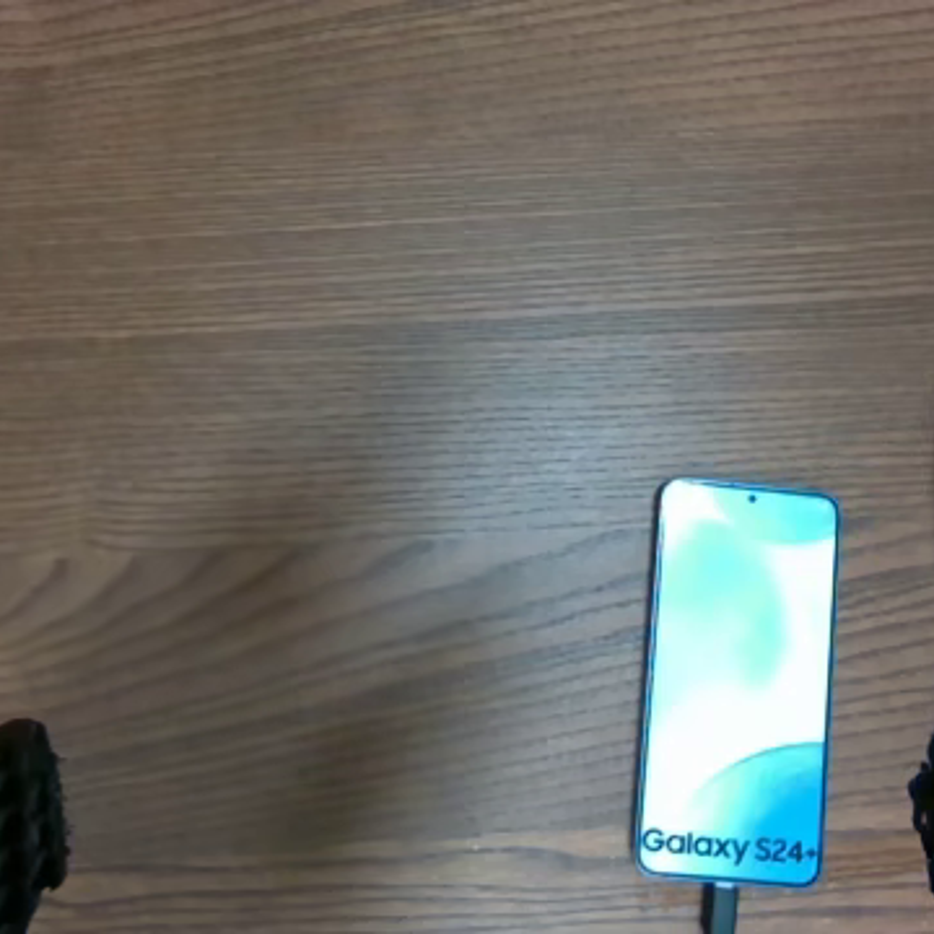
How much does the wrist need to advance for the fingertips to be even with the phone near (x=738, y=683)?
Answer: The phone near (x=738, y=683) is 19.7 centimetres ahead.
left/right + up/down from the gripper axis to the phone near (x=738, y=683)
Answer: It's 11.0 centimetres right and 15.6 centimetres down.
